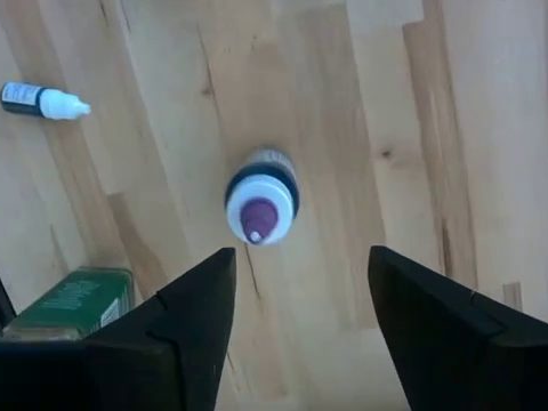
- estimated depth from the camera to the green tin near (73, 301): 217 millimetres
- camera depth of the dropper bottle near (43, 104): 216 millimetres
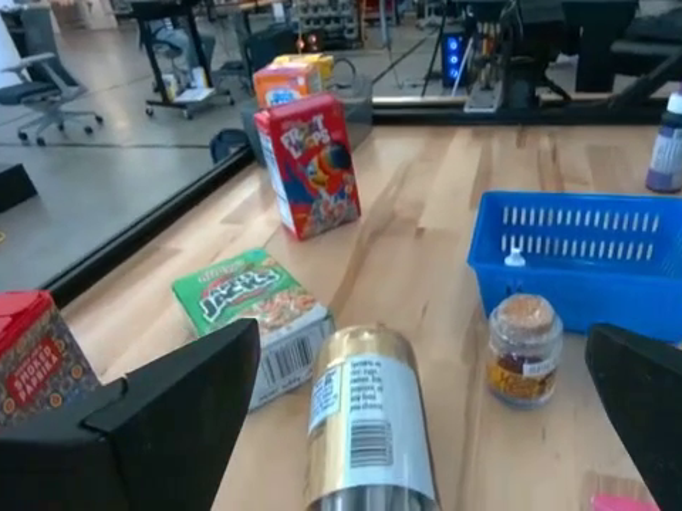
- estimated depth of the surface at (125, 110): 4311 millimetres
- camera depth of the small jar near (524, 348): 273 millimetres
